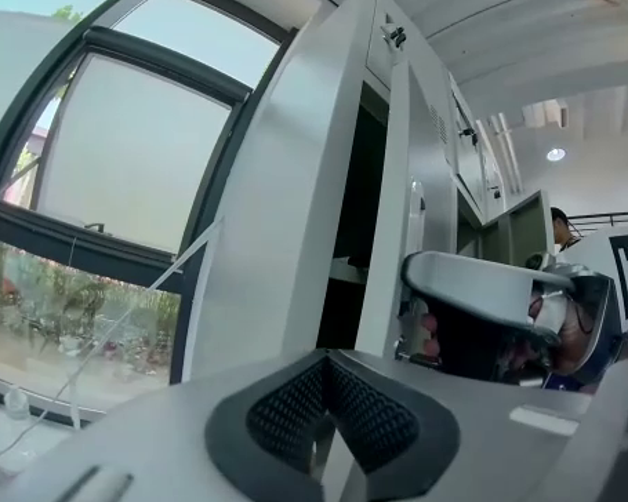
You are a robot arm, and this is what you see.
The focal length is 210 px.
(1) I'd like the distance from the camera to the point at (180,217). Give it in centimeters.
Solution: 79.1 cm
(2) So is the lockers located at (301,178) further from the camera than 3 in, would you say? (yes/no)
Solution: Yes
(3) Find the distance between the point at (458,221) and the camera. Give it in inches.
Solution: 20.2 in
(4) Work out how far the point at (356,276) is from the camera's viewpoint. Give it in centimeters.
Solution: 26.4 cm
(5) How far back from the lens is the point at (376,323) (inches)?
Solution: 5.0 in
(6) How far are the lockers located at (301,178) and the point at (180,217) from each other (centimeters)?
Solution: 81.9 cm
